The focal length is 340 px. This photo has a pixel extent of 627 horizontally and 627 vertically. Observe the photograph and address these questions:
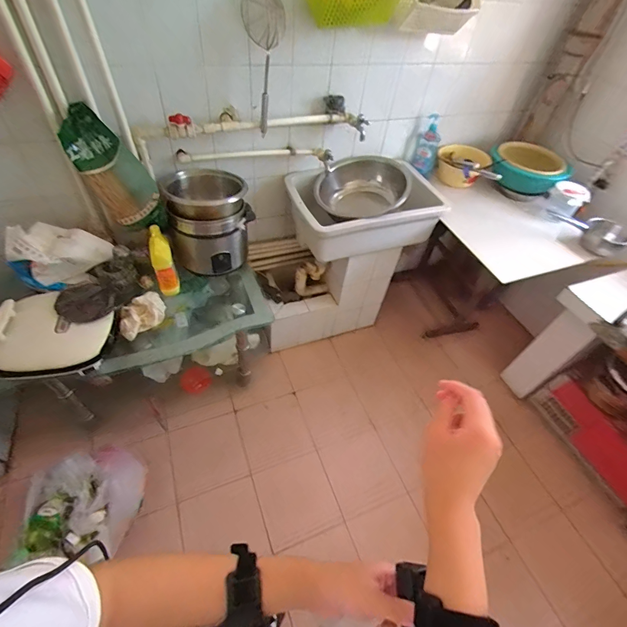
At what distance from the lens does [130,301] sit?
1.119 metres

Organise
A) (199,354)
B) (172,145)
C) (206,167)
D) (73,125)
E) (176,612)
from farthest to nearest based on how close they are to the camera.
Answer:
(199,354) > (206,167) > (172,145) > (73,125) > (176,612)

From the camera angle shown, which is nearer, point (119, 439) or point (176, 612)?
point (176, 612)

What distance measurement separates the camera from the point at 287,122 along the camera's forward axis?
121.8 centimetres

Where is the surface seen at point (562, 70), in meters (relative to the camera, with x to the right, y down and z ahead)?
(1.000, -0.976, 1.375)

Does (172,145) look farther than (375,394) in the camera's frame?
No

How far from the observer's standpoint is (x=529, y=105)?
1.573 meters

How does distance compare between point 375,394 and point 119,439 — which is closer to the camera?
point 119,439

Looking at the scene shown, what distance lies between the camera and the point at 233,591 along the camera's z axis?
354 millimetres

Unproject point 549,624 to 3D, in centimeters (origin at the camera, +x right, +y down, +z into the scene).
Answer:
(77.6, 102.3, 112.5)

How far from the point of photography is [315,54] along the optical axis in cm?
109.5

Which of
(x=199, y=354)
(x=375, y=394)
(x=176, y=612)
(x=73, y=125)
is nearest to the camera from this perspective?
(x=176, y=612)

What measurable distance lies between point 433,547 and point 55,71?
1.291m

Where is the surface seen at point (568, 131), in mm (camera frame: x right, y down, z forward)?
(1090, -779, 1463)

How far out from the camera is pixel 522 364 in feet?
5.266

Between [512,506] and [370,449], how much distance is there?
0.603 m

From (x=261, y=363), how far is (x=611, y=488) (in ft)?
5.046

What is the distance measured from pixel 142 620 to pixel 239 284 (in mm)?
1147

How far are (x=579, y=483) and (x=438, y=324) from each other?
90.8 centimetres

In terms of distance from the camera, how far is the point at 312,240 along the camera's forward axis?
52.10 inches

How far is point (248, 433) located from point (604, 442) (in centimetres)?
145.6

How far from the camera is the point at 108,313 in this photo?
41.43 inches

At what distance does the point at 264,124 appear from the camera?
115.4 cm
